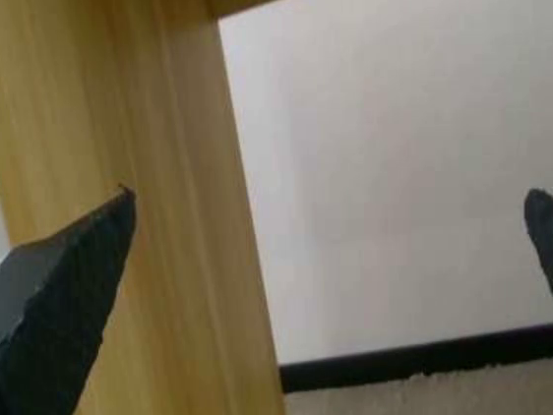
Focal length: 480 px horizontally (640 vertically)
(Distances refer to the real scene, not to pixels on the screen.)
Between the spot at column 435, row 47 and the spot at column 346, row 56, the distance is 6.3 in.
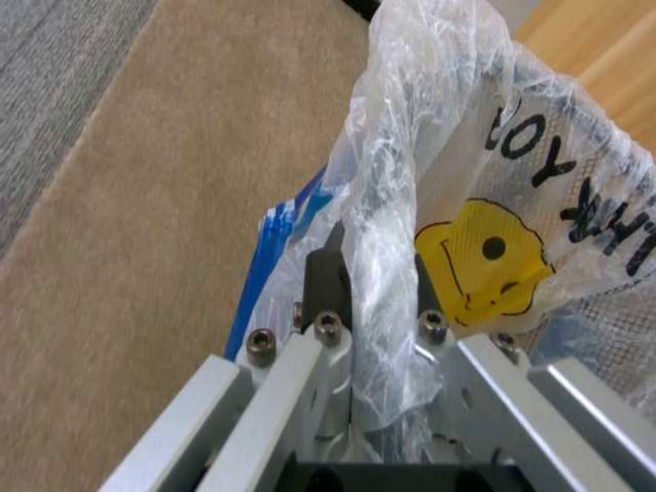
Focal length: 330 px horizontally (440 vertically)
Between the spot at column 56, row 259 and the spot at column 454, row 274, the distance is 17.6 in.
